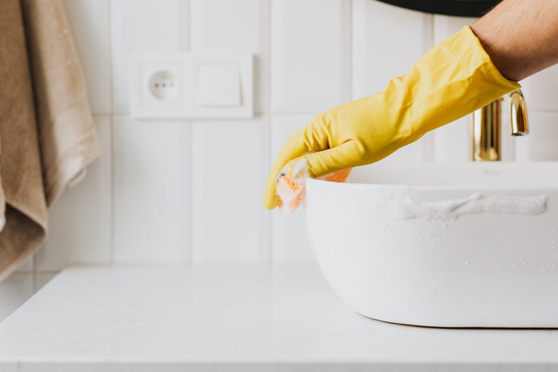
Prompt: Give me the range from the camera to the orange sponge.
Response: ~32.3in.

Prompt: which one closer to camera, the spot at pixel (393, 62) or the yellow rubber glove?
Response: The yellow rubber glove.

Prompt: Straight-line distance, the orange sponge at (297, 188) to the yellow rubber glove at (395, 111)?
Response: ~4.7in.

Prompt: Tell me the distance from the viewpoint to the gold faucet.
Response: ~40.0in.

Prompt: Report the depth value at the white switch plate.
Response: ~41.8in.

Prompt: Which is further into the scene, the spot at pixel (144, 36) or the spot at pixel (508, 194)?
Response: The spot at pixel (144, 36).

